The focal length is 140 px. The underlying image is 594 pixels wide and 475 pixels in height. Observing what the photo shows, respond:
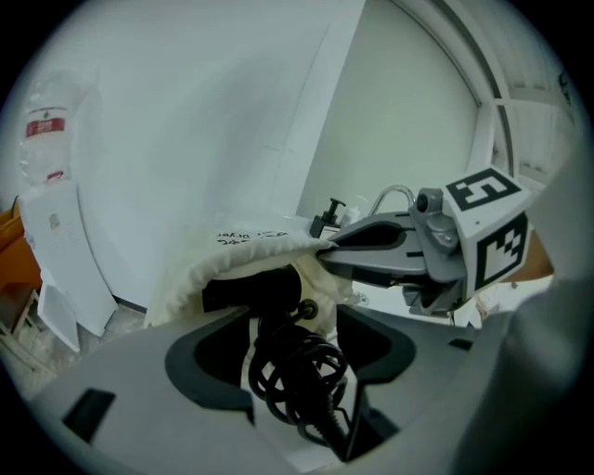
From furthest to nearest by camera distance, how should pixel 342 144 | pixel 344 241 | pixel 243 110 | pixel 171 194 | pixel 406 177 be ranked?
1. pixel 406 177
2. pixel 342 144
3. pixel 171 194
4. pixel 243 110
5. pixel 344 241

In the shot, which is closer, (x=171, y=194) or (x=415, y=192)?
(x=171, y=194)

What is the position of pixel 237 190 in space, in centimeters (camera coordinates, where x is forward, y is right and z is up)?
(40.9, -18.9, 14.8)

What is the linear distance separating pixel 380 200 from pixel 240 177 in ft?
1.581

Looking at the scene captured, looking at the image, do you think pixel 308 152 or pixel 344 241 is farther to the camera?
pixel 308 152

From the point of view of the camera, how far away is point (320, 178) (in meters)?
0.597

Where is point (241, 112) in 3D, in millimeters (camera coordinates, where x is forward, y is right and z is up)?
(306, -158, 357)

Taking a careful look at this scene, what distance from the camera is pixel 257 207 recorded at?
447mm

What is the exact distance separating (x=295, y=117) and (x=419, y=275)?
0.472m

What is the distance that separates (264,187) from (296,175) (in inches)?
4.21

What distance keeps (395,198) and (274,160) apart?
727 millimetres

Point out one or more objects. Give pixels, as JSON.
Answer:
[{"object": "black hair dryer", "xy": [251, 289]}, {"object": "black coiled cord", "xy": [297, 367]}]

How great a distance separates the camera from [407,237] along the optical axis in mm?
116

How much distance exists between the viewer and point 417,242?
106 millimetres

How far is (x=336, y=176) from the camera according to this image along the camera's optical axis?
60.5 cm

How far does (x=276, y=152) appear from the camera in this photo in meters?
0.380

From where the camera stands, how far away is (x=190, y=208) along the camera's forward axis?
0.398m

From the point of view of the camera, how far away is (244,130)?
332mm
